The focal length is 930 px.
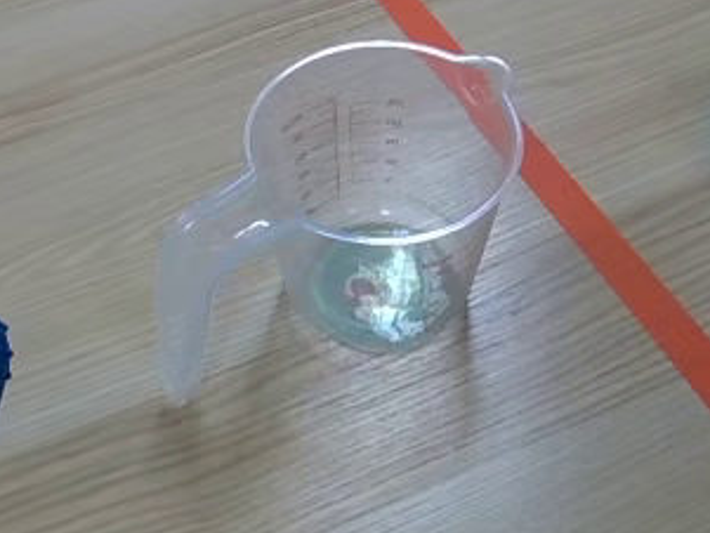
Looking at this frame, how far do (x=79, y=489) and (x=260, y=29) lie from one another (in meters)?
0.261

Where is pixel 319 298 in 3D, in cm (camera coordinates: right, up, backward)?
(-1.3, -1.2, -33.7)

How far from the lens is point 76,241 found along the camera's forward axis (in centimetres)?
40.0

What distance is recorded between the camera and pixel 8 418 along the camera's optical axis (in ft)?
1.135

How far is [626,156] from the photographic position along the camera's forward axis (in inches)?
16.84

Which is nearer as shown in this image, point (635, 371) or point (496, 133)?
point (496, 133)

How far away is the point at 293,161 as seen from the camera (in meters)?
0.359

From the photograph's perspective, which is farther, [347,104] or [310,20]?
[310,20]

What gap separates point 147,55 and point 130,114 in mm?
43

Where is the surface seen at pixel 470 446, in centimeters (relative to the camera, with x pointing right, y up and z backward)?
(4.2, -6.6, -34.1)

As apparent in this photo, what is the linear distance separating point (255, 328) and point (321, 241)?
0.093 metres

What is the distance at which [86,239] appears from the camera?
400mm

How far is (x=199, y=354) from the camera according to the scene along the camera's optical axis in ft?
1.122

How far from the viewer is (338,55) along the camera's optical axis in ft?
1.114

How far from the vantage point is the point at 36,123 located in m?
0.444

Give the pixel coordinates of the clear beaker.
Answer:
(373, 196)

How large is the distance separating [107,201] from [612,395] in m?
0.230

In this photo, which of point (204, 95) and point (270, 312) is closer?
point (270, 312)
